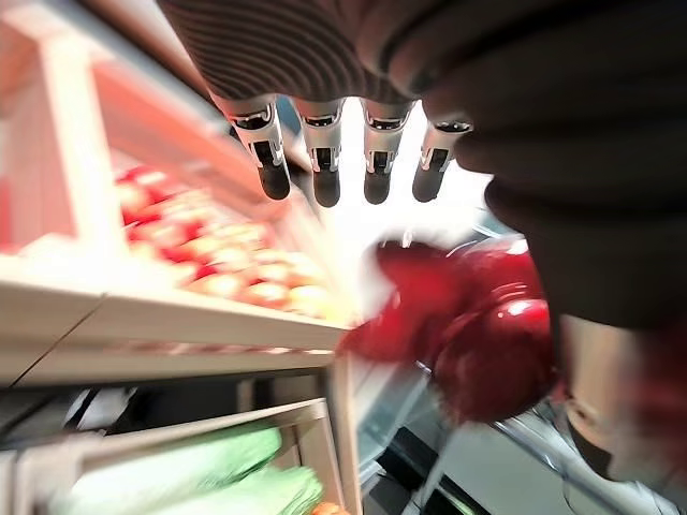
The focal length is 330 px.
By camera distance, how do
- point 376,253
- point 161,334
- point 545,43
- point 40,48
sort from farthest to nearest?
point 40,48 → point 161,334 → point 376,253 → point 545,43

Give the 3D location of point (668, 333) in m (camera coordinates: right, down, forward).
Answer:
(0.068, 0.012, 0.072)

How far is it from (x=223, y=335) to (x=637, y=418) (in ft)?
1.10

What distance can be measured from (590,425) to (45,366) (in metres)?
0.34

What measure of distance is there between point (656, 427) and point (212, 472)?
1.381 ft

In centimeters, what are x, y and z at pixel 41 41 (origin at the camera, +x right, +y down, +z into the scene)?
(-33.8, -25.9, 35.6)

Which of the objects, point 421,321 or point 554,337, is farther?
point 421,321

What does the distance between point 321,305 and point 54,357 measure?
1.140ft

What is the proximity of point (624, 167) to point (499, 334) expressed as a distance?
64 millimetres

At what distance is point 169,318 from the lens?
0.903ft

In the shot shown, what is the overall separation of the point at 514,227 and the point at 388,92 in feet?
0.14

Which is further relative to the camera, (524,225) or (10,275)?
(10,275)

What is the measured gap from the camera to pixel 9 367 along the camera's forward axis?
0.24m

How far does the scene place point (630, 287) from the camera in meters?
0.07

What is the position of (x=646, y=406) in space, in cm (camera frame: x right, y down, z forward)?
(7.1, 3.1, 8.1)

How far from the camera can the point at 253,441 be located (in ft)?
1.51

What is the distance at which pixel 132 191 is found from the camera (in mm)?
407

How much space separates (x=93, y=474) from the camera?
295 mm

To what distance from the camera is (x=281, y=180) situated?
0.466 ft

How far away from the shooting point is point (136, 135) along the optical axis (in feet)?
1.58

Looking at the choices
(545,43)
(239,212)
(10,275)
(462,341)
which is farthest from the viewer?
(239,212)

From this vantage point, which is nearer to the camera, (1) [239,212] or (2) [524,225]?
(2) [524,225]

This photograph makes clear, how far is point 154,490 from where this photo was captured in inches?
12.74
